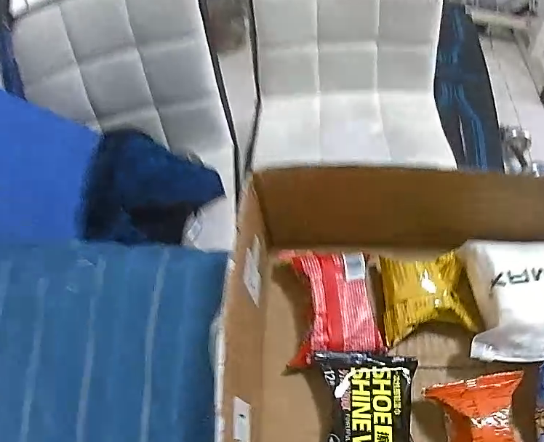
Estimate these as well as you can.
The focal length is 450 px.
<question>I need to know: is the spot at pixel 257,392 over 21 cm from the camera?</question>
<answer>yes</answer>
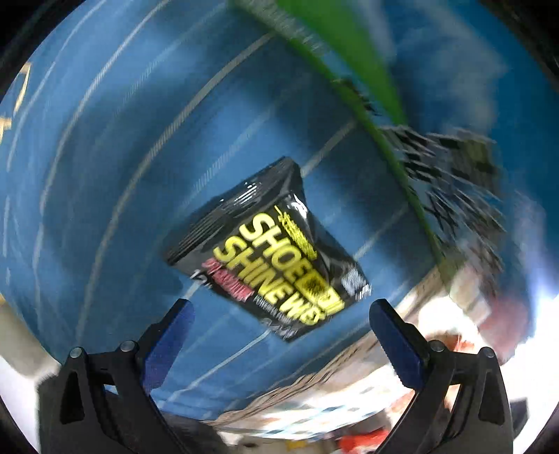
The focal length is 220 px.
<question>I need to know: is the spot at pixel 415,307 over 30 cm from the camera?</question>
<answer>no</answer>
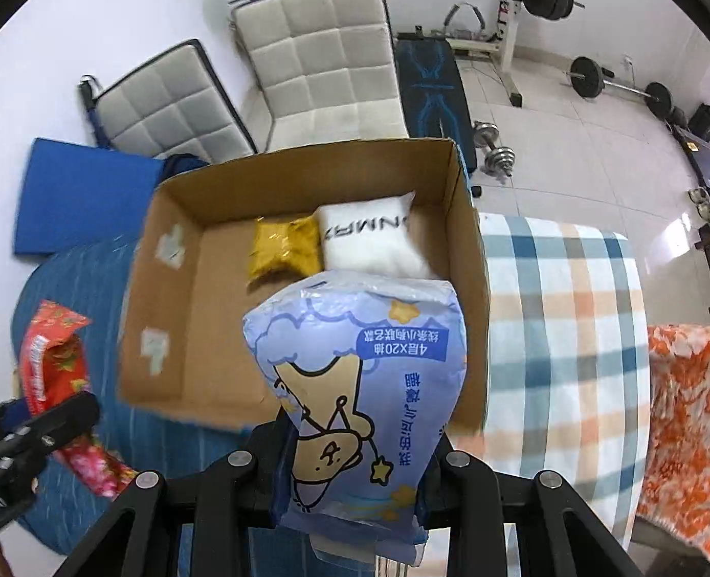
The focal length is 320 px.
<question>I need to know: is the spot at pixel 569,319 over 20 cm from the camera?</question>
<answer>yes</answer>
